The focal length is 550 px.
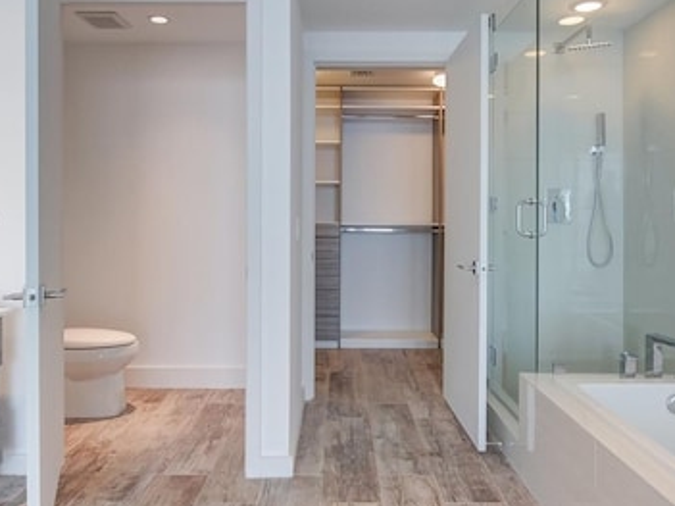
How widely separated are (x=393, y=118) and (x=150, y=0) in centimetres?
282

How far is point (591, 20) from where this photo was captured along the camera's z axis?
8.93 feet

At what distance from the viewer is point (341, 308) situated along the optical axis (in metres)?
4.97

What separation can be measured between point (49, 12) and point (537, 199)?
2.27 m

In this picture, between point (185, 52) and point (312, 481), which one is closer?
point (312, 481)

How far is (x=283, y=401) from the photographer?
2478 millimetres

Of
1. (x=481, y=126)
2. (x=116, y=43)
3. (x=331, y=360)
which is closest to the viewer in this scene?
(x=481, y=126)

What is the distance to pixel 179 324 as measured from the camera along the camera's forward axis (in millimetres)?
3788

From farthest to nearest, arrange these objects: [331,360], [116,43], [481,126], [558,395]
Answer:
[331,360], [116,43], [481,126], [558,395]

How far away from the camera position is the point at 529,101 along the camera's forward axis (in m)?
2.74

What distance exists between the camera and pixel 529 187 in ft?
9.07

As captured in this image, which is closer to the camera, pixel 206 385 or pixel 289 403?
pixel 289 403

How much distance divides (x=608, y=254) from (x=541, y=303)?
49cm

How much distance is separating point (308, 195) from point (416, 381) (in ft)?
5.01

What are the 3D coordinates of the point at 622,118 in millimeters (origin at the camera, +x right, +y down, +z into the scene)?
(1562, -739, 2910)

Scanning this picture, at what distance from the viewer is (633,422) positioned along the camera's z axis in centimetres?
213

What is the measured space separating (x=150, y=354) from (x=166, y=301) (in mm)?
377

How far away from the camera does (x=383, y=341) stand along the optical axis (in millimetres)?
4868

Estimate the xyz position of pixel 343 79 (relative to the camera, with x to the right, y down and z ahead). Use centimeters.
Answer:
(6, -146, 455)

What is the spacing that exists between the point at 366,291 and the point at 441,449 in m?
2.39

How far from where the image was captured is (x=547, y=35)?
105 inches

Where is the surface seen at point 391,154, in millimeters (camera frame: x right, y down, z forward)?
(498, -895, 4928)

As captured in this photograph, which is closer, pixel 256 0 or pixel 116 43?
pixel 256 0
